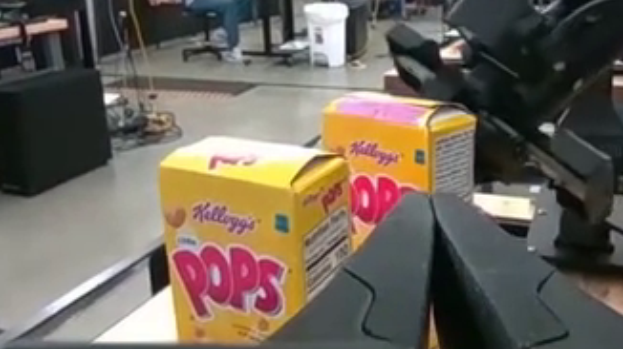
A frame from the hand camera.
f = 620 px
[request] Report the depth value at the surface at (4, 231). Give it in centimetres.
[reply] 311.0 cm
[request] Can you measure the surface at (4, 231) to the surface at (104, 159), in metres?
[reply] 0.836 m
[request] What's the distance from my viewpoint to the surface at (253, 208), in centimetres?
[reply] 26.5 cm
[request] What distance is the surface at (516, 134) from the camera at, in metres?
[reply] 0.367 m
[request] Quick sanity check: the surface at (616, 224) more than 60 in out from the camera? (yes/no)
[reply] no
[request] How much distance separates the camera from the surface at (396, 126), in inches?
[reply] 12.3 in
